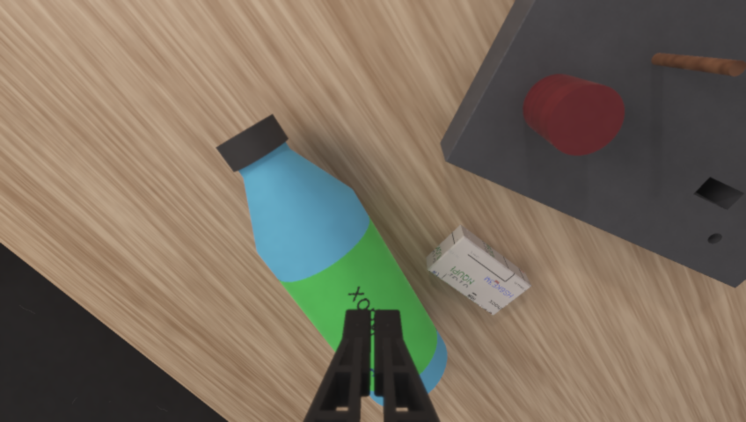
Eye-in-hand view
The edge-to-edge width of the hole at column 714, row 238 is 6 mm.
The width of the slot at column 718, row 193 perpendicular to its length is 9 mm.
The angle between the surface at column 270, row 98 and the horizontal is 0 deg.
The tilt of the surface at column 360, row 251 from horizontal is 55 deg.
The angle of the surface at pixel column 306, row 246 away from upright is 75 deg.
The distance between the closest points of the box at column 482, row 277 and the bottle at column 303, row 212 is 13 mm.
